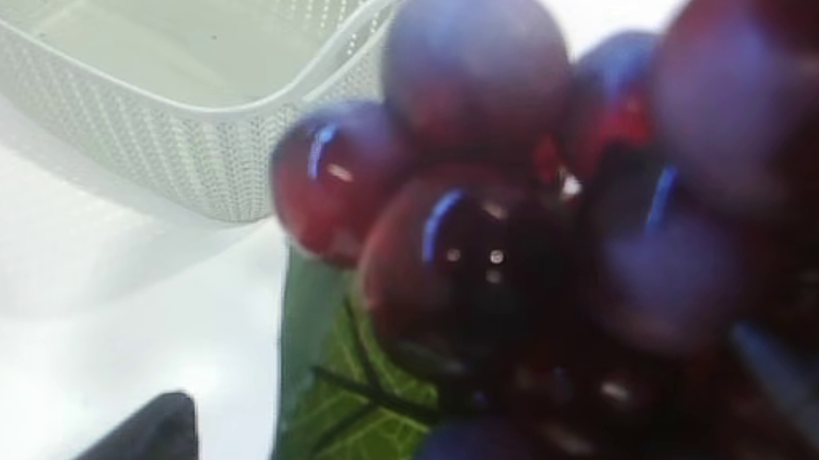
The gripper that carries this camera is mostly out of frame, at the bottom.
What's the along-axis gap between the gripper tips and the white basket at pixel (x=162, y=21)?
Approx. 342 millimeters
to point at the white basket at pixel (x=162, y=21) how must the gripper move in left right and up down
146 millimeters to the left / 28 millimeters up
